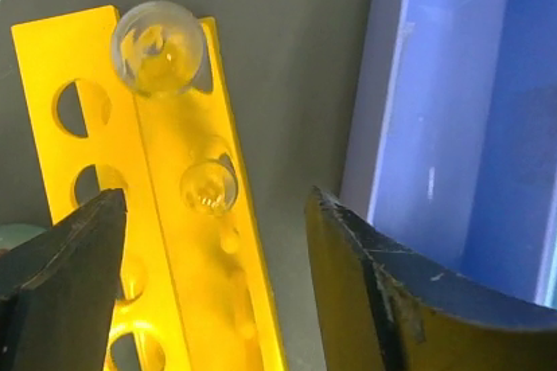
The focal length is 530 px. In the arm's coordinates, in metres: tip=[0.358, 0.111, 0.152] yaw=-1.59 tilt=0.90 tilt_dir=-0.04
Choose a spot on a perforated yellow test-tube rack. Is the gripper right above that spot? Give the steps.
Perforated yellow test-tube rack: pixel (198, 308)
Spot straight below the gripper: (212, 178)
Error right in the picture ≈ -0.008 m
Error up in the picture ≈ -0.065 m
Picture right, in the arm's axes = (cos(yaw), sin(yaw)) = (cos(-1.59), sin(-1.59)) = (-0.019, -1.000)
Picture up, in the arm's axes = (-sin(yaw), cos(yaw)) = (1.000, -0.019)
Move = error right * picture right + error up * picture up = -0.008 * (-0.019, -1.000) + (-0.065) * (1.000, -0.019) = (-0.065, 0.009) m
Goal = tip + move = (0.358, 0.111) + (-0.065, 0.009) = (0.293, 0.120) m
Length of the move = sqrt((-0.065)^2 + 0.009^2) = 0.066 m
Lined up (within 0.02 m)? 0.066 >= 0.02, so no
